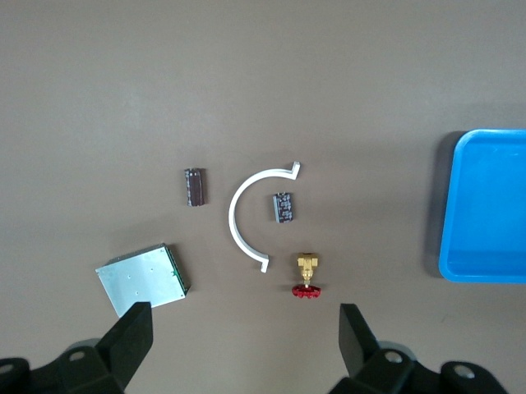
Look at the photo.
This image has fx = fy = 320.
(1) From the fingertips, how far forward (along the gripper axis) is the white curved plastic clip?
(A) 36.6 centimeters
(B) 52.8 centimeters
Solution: (A)
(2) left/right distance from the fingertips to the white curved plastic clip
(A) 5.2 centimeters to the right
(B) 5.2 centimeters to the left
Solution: (A)
